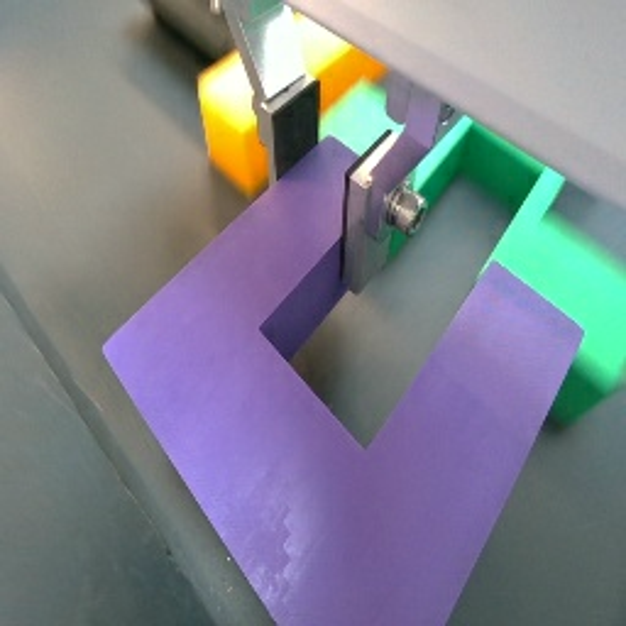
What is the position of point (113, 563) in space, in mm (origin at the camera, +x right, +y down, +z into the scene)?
(-64, 63, 127)

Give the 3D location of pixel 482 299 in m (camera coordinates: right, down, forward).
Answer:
(0.056, -0.003, 0.121)

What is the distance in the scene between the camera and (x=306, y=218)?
0.137m

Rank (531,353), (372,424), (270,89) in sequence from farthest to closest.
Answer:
(372,424) → (270,89) → (531,353)

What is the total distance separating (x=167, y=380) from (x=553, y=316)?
11.8 centimetres

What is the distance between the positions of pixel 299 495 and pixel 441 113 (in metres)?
0.087

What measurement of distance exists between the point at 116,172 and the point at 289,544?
206mm

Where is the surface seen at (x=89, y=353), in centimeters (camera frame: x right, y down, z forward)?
(-10.3, 1.5, 17.9)

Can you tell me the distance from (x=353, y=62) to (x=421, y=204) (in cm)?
14.7

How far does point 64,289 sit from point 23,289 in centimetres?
2.1

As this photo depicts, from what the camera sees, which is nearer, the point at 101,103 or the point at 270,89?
the point at 270,89

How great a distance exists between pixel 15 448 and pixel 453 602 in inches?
5.78

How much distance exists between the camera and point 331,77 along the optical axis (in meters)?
0.226

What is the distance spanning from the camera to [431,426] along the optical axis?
0.102 metres

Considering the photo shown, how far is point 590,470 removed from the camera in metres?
0.163

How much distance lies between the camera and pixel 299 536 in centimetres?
9.0

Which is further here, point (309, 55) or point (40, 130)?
point (40, 130)

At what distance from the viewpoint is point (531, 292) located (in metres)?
0.123

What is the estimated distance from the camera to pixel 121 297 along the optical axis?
19.2 centimetres

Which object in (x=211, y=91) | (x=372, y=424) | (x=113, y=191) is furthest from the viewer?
(x=113, y=191)

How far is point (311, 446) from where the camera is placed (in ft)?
0.328

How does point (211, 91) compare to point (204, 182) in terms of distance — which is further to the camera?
point (204, 182)

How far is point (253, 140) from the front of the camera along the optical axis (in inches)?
7.94
